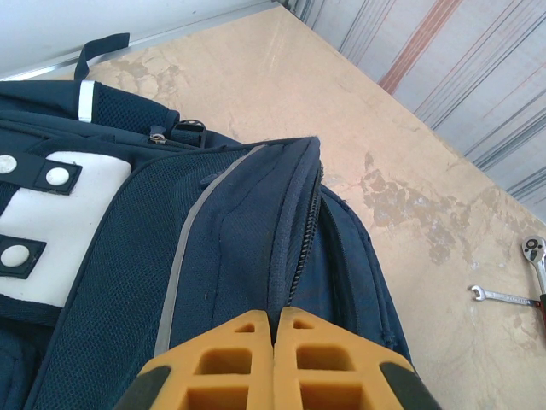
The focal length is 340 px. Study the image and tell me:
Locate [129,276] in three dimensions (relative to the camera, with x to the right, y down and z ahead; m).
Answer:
(-0.085, 0.043, 0.200)

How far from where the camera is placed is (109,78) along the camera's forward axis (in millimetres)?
408

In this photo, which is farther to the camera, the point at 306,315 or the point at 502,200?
the point at 502,200

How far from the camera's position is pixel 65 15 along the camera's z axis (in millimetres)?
411

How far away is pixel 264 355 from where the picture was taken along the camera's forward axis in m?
0.067

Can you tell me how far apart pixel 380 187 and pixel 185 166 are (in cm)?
29.7

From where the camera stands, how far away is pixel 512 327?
39.7 cm

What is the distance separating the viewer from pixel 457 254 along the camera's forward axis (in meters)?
0.433

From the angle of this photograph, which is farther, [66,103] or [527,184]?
[527,184]

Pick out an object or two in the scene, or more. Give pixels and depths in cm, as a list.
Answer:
- backpack [239,239]: 13.1 cm
- small spanner [504,296]: 41.6 cm

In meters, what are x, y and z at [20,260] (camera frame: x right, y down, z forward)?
(-0.155, 0.035, 0.205)

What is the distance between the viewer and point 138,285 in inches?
7.81

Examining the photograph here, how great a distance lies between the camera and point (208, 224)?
0.145m

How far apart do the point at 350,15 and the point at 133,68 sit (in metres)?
0.387

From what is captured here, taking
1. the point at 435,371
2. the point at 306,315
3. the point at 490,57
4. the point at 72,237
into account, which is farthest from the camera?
the point at 490,57

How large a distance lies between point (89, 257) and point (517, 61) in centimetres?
57.8

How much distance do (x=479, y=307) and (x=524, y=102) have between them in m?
0.313

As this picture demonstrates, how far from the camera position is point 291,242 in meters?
0.110
